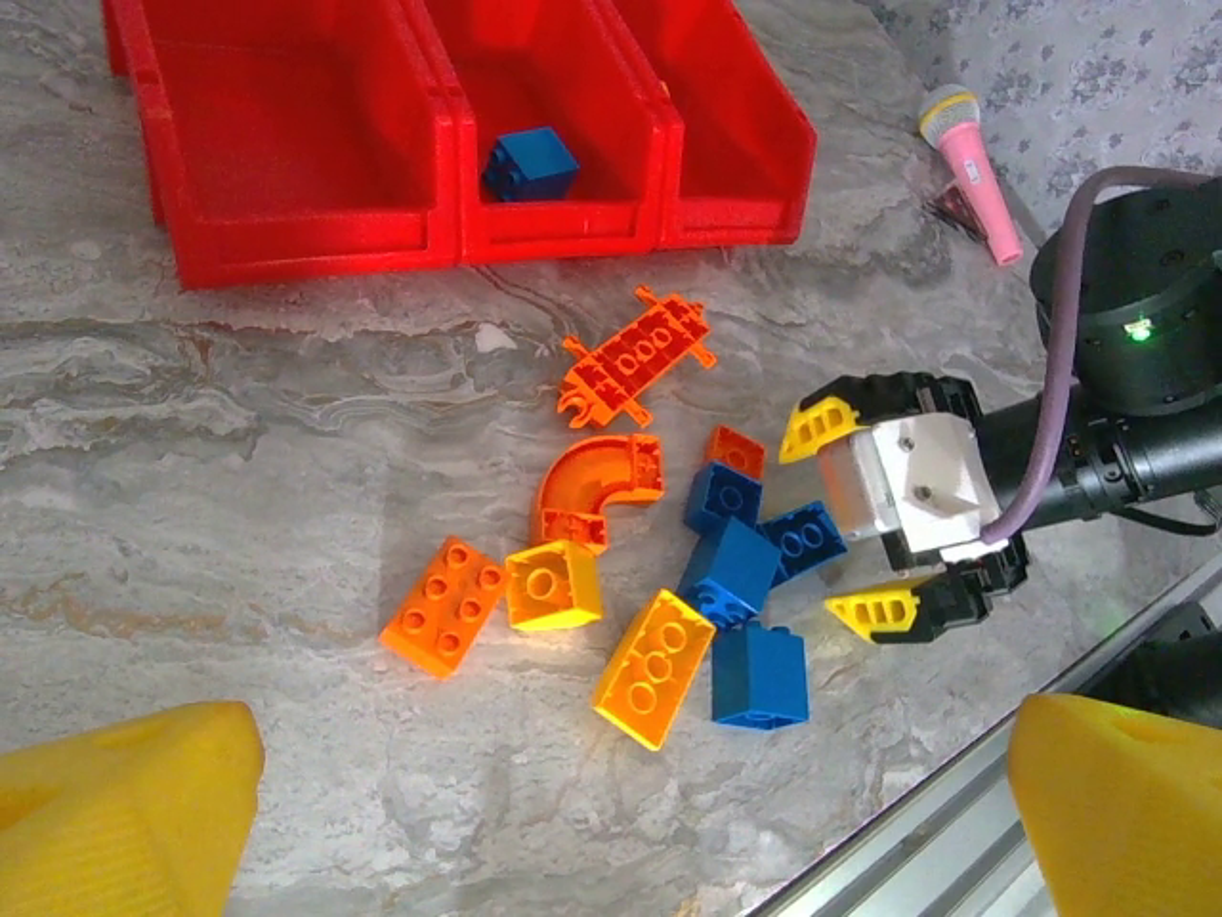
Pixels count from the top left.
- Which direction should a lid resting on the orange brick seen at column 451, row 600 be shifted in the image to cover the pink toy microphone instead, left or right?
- right
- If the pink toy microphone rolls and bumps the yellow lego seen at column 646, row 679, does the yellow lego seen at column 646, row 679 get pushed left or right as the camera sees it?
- left
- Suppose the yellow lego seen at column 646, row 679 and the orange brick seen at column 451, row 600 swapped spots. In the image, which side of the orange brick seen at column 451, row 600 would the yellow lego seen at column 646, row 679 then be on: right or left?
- left
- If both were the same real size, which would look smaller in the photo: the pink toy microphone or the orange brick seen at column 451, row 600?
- the pink toy microphone
